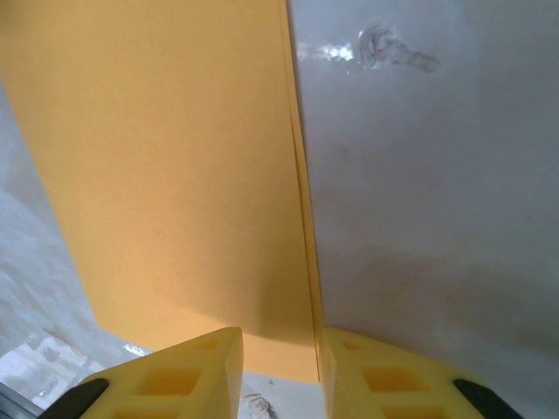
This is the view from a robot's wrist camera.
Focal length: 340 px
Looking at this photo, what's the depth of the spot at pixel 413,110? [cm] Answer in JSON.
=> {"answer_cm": 6.0}
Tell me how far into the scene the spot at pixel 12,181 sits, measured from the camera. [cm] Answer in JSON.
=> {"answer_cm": 12.6}
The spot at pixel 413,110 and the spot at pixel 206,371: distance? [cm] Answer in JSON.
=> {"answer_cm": 6.2}
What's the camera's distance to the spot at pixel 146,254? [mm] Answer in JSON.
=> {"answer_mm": 108}
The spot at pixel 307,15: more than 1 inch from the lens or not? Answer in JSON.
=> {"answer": true}
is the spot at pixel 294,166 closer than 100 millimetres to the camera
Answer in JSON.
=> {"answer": true}
